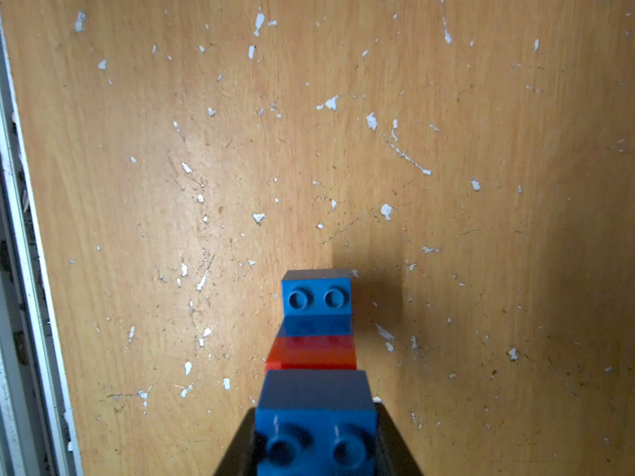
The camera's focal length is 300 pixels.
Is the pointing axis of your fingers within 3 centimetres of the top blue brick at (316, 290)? Yes.
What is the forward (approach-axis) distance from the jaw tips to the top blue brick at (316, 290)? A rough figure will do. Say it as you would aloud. Five centimetres.
